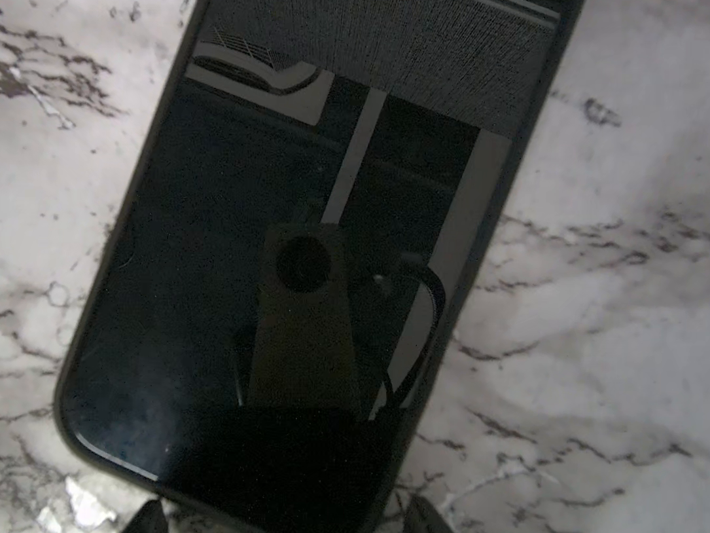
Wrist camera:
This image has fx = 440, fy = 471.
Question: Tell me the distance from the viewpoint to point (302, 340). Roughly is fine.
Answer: 0.10 metres

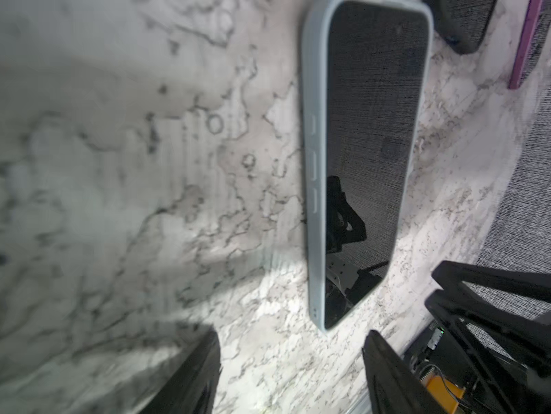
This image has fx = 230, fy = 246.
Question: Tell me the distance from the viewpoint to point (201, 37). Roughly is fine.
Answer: 0.06 metres

